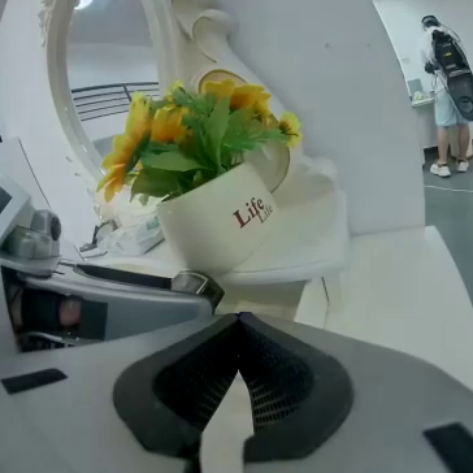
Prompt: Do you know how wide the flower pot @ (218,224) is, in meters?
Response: ~0.074 meters.

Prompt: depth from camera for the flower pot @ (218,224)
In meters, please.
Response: ~0.160 meters.

